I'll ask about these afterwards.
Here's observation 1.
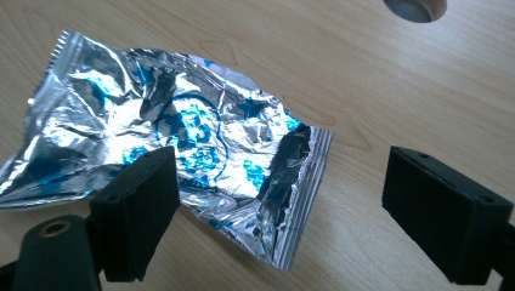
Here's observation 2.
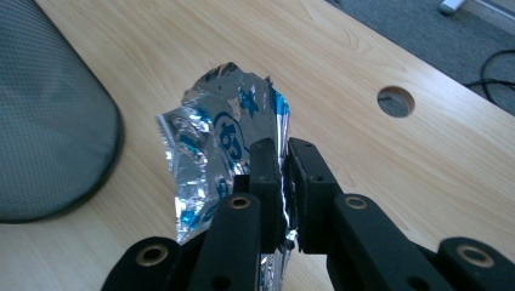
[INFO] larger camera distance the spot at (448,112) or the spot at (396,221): spot at (448,112)
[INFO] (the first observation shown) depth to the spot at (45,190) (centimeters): 12
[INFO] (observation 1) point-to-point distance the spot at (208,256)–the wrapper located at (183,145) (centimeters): 6
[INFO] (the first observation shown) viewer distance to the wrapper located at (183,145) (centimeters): 13
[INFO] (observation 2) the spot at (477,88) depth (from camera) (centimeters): 107
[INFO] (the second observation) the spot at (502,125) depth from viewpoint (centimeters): 34
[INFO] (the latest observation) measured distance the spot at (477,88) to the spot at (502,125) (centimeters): 96
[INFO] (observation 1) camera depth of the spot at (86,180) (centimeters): 12
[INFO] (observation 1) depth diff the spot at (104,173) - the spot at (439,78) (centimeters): -6
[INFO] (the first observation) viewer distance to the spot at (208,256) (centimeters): 13
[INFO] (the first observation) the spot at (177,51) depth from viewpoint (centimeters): 18
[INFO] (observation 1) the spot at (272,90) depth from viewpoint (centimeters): 17
